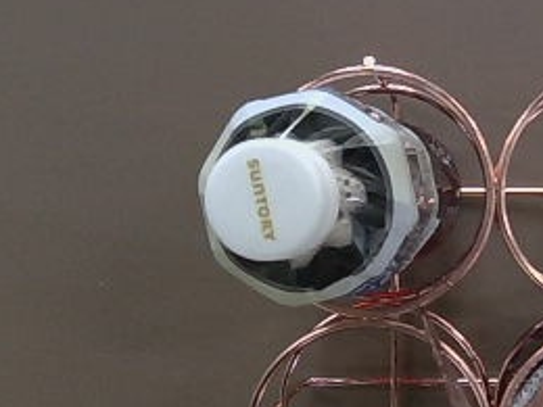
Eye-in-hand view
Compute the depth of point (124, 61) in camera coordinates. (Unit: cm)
45.4 cm

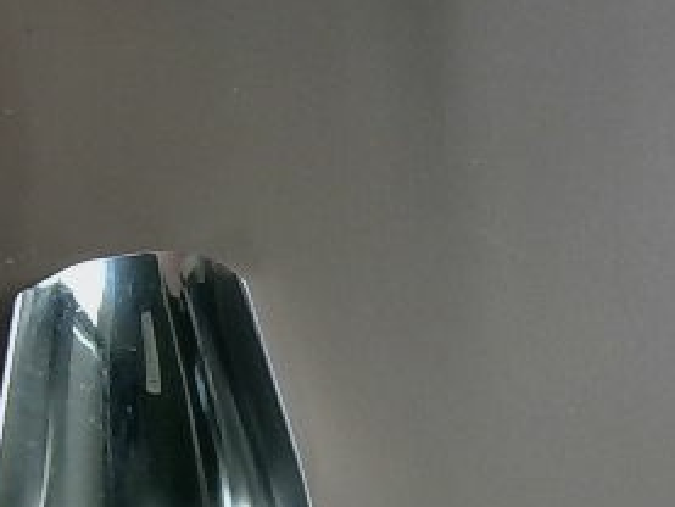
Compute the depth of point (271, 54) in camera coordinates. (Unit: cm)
37.0 cm

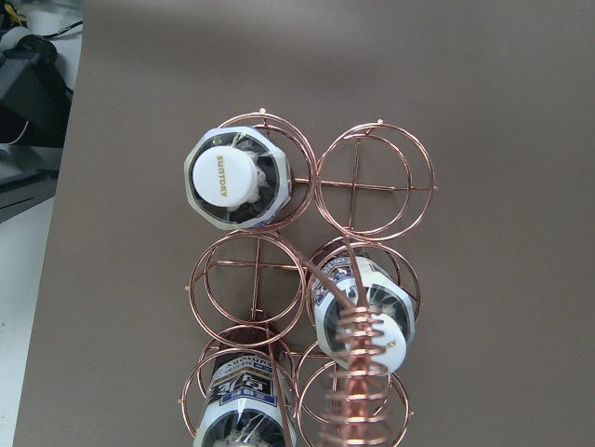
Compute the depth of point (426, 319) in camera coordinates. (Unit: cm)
44.1 cm

